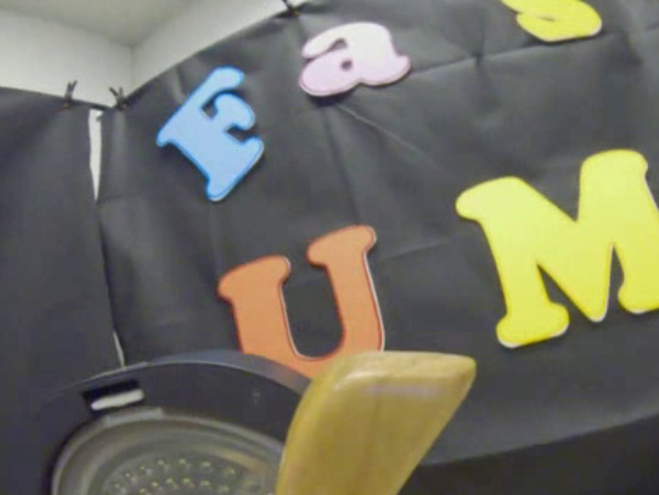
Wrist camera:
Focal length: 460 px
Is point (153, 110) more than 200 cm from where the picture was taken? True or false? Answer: false
